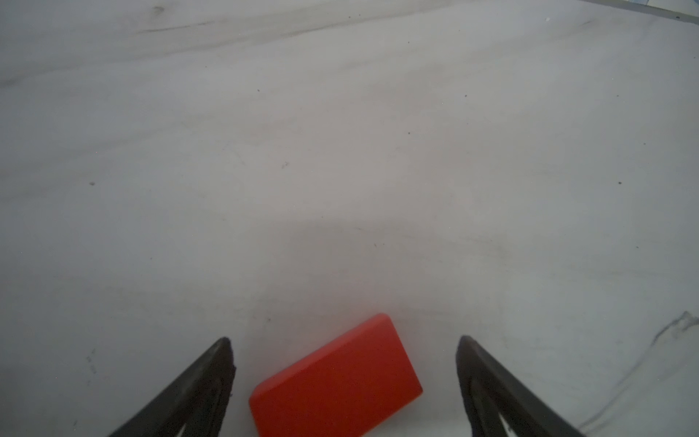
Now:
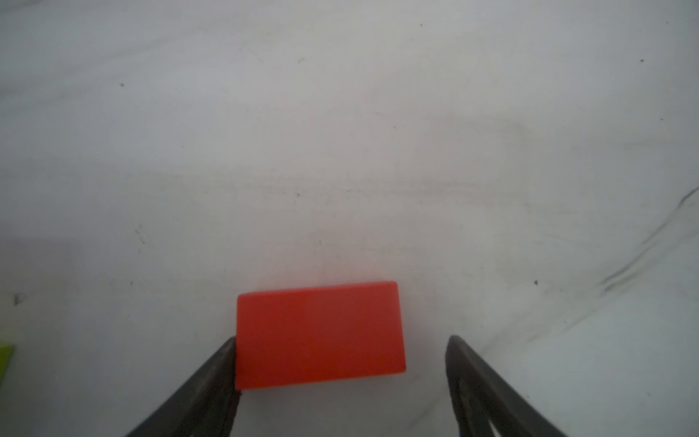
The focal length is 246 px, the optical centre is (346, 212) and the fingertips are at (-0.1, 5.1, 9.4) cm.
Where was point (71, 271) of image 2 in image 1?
[8, 407]
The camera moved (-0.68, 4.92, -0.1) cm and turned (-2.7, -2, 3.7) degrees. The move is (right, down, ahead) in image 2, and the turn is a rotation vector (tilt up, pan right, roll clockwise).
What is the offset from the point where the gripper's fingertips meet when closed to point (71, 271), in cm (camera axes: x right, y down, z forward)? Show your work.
Match in image 1: (8, 407)
Lens distortion: small
Without the rotation = (8, 407) rotated by (2.7, 2, -3.7) degrees = (55, 400)
Disparity in y = 400 - 271 = 129 px
Pixels from centre = 400 - 212 = 188 px
Depth = (focal length * move down - pixels from centre * move ahead) / disparity = (246 * 4.92 - 188 * (-0.1)) / 129 = (1210.32 - (-18.8)) / 129 = 1229.12 / 129 = 9.5 cm
Right of the camera = (x - centre x) * depth / focal length = (71 - 346) * 9.5 / 246 = -10.6 cm
Down from the camera = (y - centre y) * depth / focal length = (271 - 212) * 9.5 / 246 = 2.3 cm
From the fingertips = (right, down, depth) - fingertips = (-10.6, 2.3, 9.5) - (-0.1, 5.1, 9.4) = (-10.5, -2.8, 0.1) cm
Would closing now pinch that exact spot? no
